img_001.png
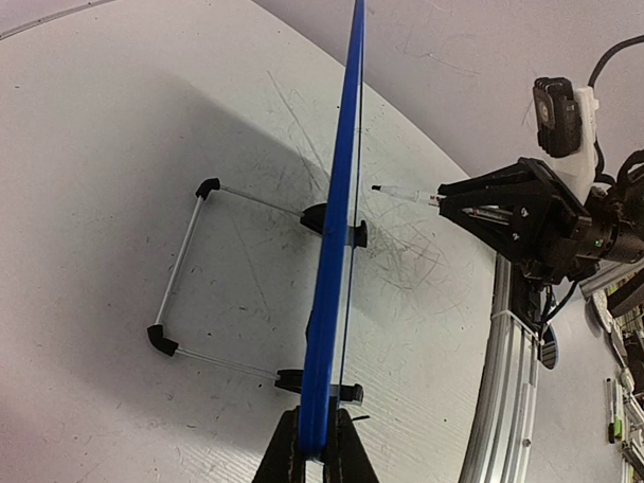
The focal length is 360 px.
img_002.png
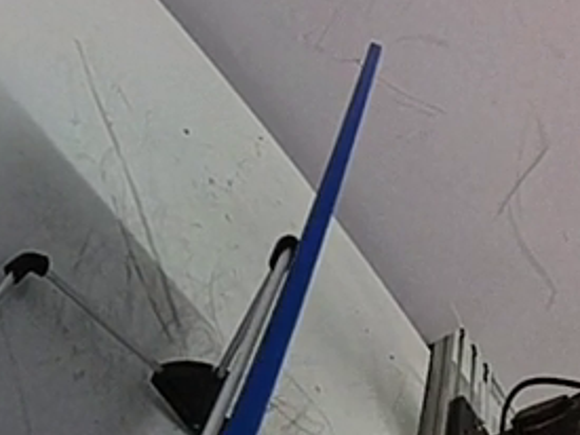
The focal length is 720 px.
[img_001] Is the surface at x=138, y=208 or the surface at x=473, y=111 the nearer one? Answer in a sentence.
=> Of the surface at x=138, y=208 and the surface at x=473, y=111, the shallower in depth is the surface at x=138, y=208.
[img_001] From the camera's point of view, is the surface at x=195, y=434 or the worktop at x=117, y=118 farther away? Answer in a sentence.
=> Of the worktop at x=117, y=118 and the surface at x=195, y=434, the one sitting further away is the worktop at x=117, y=118.
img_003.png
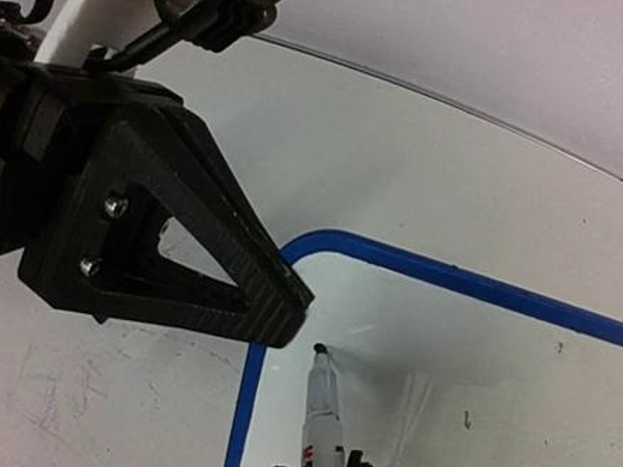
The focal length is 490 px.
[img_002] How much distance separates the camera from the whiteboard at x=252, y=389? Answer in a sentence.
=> The range from the camera to the whiteboard at x=252, y=389 is 13.0 cm.
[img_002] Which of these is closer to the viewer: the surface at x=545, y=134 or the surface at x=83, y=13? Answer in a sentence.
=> The surface at x=545, y=134 and the surface at x=83, y=13 differ in depth, and the closer of them is the surface at x=83, y=13.
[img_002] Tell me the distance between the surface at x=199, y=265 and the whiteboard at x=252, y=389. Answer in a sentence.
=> A straight line from the surface at x=199, y=265 to the whiteboard at x=252, y=389 would be 36.6 cm long.
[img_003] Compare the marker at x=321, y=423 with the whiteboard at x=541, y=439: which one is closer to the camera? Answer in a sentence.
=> Of the marker at x=321, y=423 and the whiteboard at x=541, y=439, the shallower in depth is the marker.
